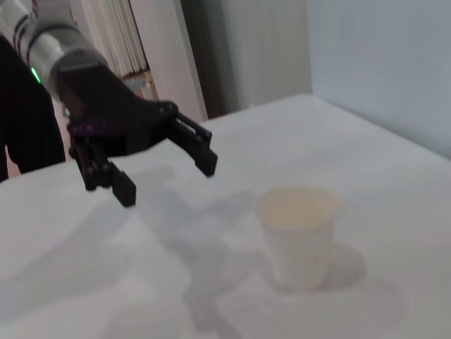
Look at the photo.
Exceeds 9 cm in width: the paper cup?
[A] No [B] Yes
A
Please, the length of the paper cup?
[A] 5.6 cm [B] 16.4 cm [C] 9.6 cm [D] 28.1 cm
C
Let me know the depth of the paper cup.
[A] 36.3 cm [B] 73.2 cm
A
